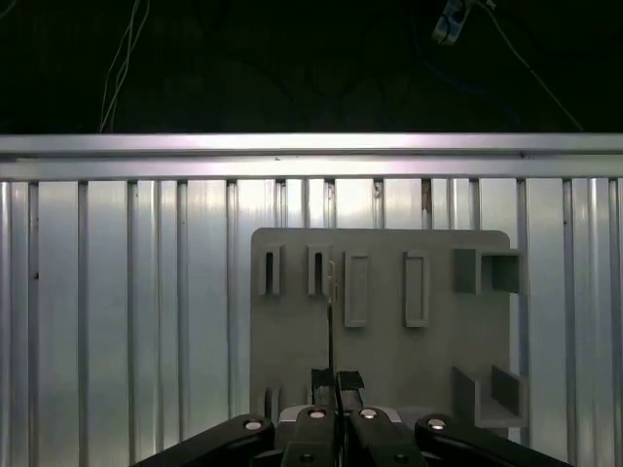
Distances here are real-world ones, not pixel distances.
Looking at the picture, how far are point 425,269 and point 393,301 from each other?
0.035 m

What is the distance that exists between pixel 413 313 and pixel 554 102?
1.199m

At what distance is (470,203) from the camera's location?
31.9cm

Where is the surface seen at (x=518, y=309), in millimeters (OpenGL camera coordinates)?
(172, -58, -317)

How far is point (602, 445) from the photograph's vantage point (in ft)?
1.033

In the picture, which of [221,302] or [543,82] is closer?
[221,302]

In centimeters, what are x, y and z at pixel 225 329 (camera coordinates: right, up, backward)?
(-6.8, -7.2, -30.9)

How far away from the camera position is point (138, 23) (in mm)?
1143

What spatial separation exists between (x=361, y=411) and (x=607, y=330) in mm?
310

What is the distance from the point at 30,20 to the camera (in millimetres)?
1141

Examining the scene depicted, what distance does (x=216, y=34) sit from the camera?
1.142 meters

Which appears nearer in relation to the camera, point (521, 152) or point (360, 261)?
point (360, 261)

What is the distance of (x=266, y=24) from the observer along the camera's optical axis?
1145 mm

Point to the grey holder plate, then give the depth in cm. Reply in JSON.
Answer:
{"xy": [388, 349], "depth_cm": 30.4}

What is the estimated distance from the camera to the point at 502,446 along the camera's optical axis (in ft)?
0.310

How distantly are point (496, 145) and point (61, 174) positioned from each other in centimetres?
35.5

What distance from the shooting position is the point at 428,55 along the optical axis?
1.158 m

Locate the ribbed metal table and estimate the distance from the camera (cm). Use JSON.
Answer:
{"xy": [146, 292], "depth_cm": 30.9}
